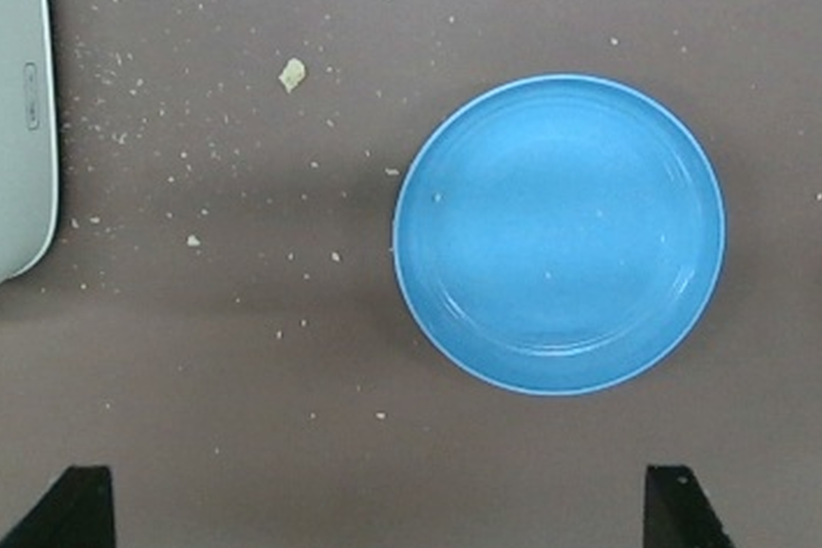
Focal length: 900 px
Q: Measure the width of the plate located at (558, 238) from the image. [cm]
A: 19.9
